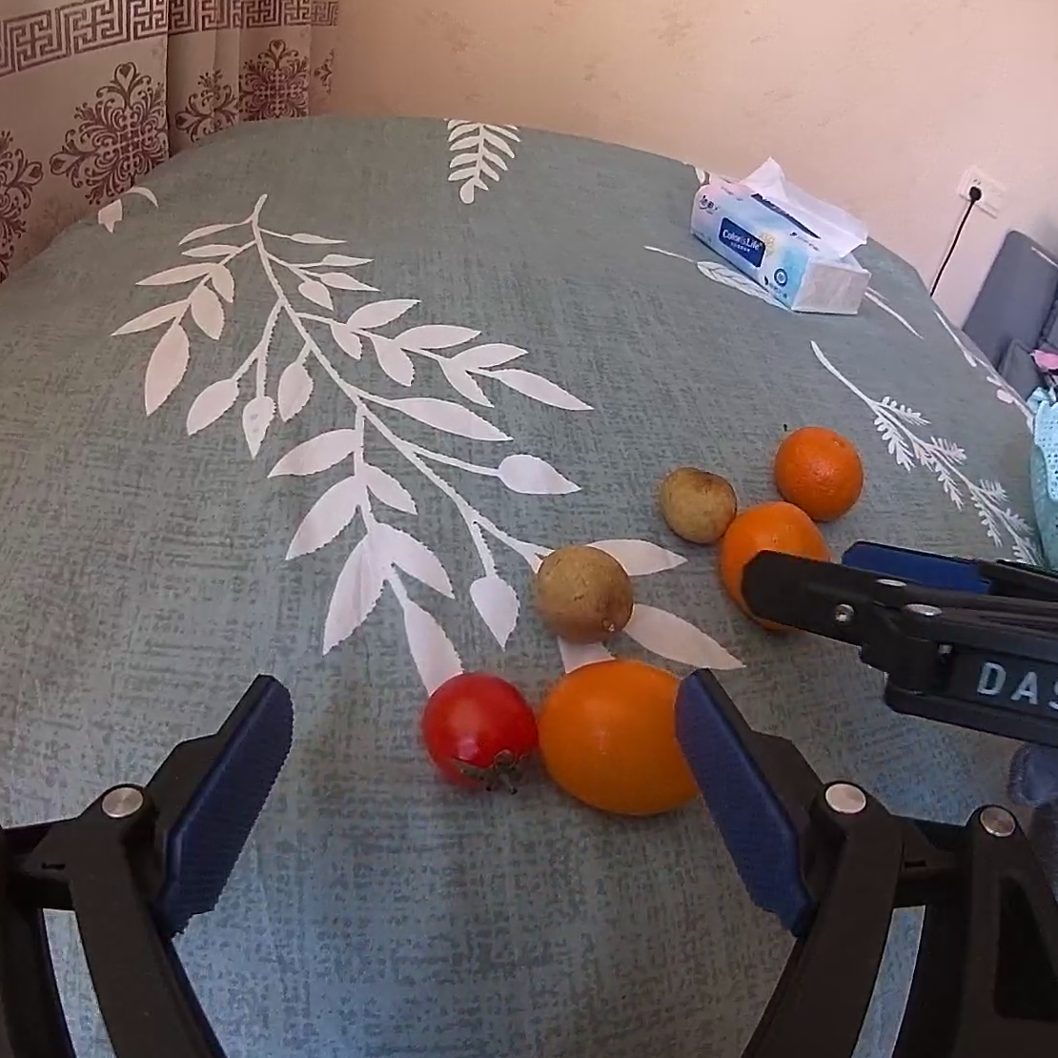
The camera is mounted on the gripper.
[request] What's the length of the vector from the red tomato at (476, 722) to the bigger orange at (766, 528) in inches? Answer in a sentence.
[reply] The red tomato at (476, 722) and the bigger orange at (766, 528) sit about 4.3 in from each other.
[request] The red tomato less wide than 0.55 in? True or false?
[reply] false
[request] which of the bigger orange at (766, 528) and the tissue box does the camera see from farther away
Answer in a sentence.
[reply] Of the bigger orange at (766, 528) and the tissue box, the more remote from the camera is the tissue box.
